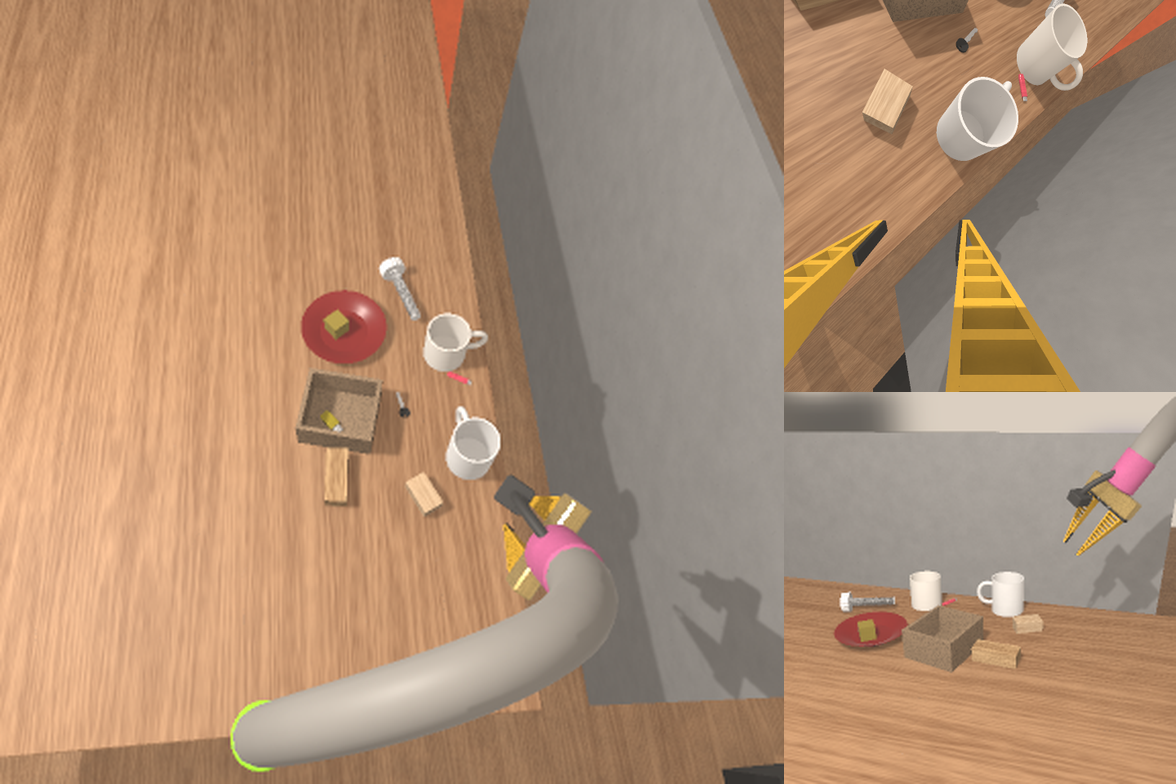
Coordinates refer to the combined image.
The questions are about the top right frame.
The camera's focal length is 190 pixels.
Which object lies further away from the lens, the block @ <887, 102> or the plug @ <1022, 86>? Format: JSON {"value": "plug"}
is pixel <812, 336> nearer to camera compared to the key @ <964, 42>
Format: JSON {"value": false}
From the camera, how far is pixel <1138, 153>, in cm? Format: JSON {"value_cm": 68.0}
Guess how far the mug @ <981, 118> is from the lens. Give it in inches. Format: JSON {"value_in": 11.5}
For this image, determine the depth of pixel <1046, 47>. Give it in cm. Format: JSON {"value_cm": 29.5}
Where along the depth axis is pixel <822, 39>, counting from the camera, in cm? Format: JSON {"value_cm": 21.3}
